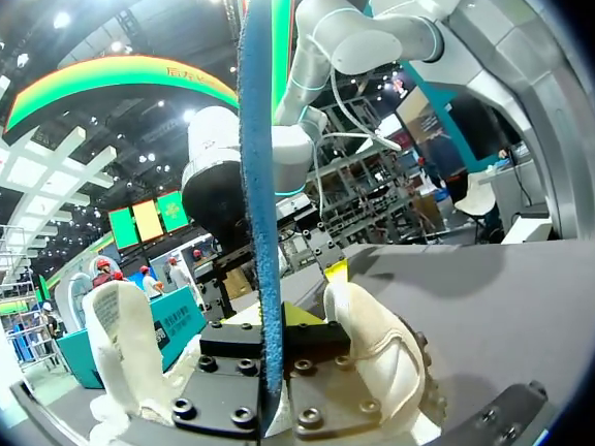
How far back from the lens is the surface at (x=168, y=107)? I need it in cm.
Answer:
Approx. 420.7 cm.
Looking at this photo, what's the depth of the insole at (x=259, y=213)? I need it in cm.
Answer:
Approx. 5.8 cm.
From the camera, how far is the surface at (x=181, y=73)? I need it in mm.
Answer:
Approx. 3408 mm.
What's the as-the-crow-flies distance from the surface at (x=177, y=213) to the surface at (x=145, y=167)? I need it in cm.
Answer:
Approx. 191.9 cm.
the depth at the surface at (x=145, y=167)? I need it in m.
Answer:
Approx. 5.571 m.
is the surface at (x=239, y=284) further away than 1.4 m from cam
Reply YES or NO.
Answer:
YES.
